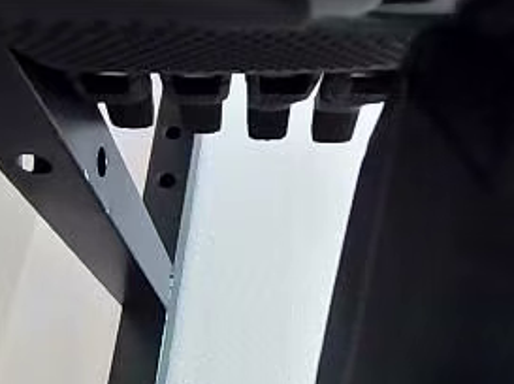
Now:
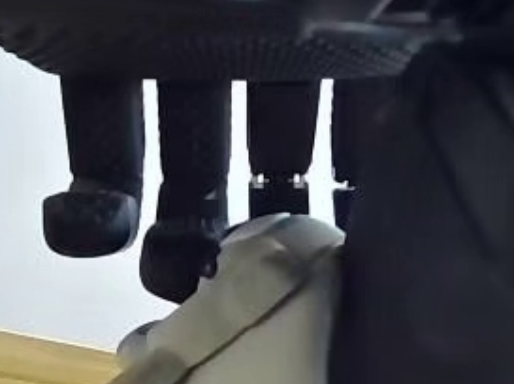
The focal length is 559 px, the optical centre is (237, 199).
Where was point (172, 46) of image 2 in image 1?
on the gripper
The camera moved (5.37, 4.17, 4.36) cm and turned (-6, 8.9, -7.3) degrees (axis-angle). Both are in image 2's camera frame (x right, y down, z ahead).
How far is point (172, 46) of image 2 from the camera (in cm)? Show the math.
Same point in image 1: it moves with the camera, so can't triangulate
Estimated depth ≈ 7.2 cm
